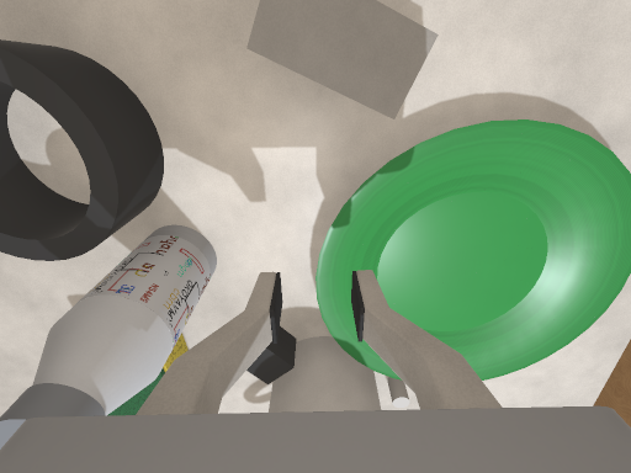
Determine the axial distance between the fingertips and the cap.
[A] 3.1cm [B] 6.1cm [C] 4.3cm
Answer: [C] 4.3cm
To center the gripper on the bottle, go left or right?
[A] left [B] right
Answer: [A] left
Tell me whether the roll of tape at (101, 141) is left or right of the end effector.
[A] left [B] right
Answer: [A] left
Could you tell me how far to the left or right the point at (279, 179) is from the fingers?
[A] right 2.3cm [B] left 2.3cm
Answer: [B] left 2.3cm
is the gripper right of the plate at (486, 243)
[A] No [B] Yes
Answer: [A] No
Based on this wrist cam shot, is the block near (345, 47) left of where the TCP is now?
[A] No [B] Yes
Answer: [A] No
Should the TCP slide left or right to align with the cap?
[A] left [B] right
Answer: [B] right
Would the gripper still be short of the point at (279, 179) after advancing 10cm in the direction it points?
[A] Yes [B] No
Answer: [B] No
